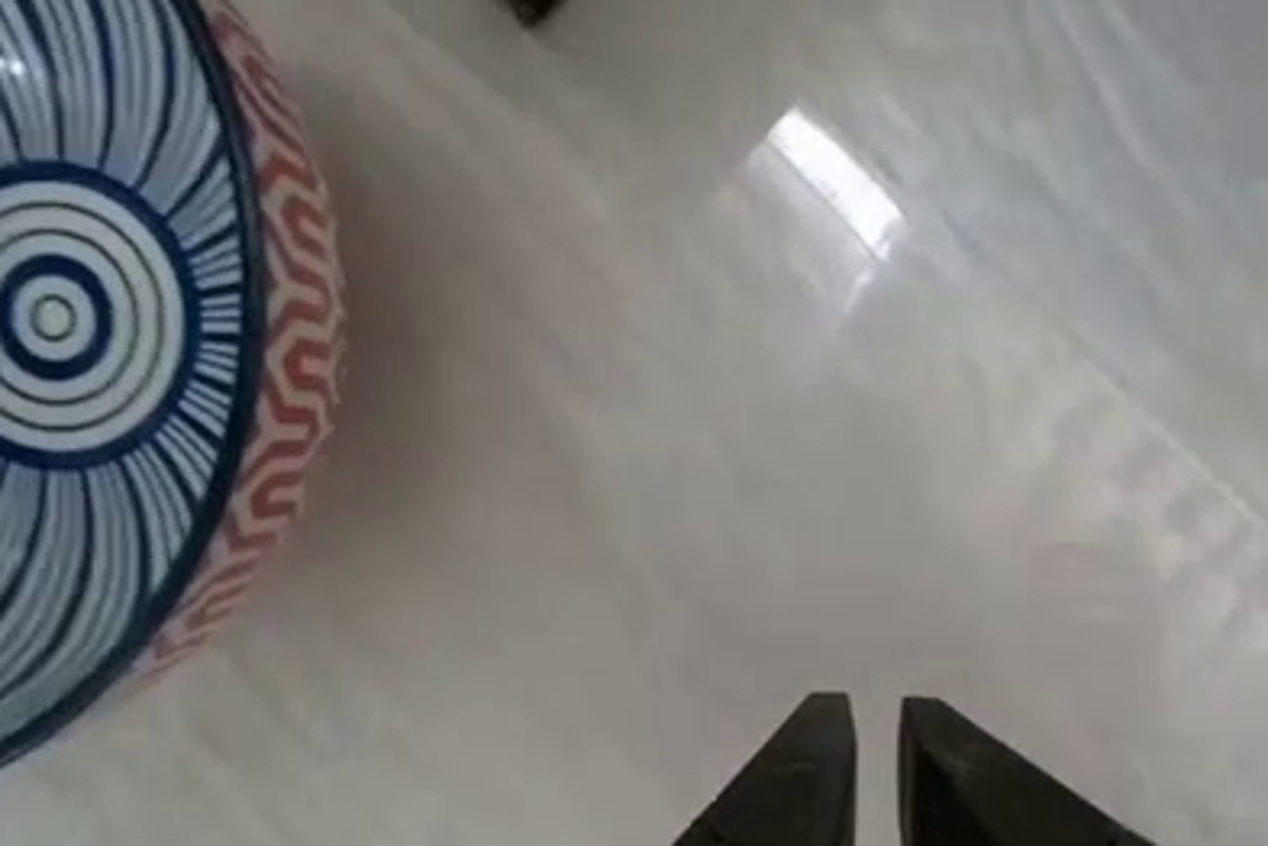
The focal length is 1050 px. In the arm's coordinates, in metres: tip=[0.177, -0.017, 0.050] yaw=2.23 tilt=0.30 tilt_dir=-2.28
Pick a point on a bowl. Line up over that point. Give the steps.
Bowl: at (40, 282)
Spot straight below the gripper: (868, 652)
Gap right in the picture ≈ -0.130 m
Gap up in the picture ≈ 0.058 m
Picture right, in the arm's axes = (cos(yaw), sin(yaw)) = (cos(2.23), sin(2.23)) = (-0.612, 0.790)
Picture up, in the arm's axes = (-sin(yaw), cos(yaw)) = (-0.790, -0.612)
Move = gap right · picture right + gap up · picture up = -0.130 · (-0.612, 0.790) + 0.058 · (-0.790, -0.612) = (0.034, -0.138) m
New position = tip + move = (0.177, -0.017) + (0.034, -0.138) = (0.211, -0.155) m
Length of the move = √(0.034² + (-0.138)²) = 0.142 m
Lined up to begin with (within 0.02 m)? 0.142 ≥ 0.02, so no
